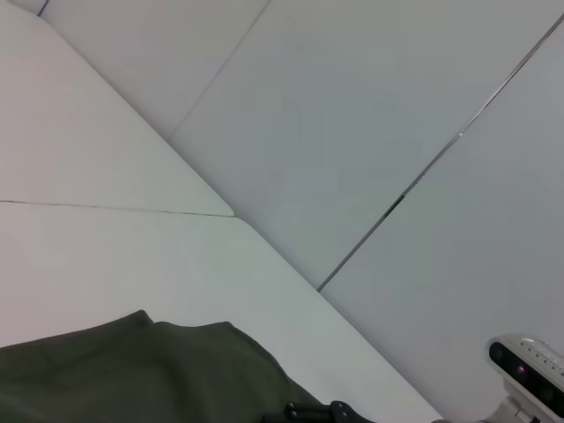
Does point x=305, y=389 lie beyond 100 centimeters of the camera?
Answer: no
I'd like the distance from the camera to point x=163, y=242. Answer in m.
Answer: Close to 0.609 meters.
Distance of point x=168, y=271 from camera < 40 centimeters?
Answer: no
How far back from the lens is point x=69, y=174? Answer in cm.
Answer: Approximately 58.7 centimeters.
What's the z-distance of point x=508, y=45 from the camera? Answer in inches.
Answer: Around 29.4 inches.
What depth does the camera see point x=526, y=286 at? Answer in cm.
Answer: It's roughly 73.6 centimeters from the lens.
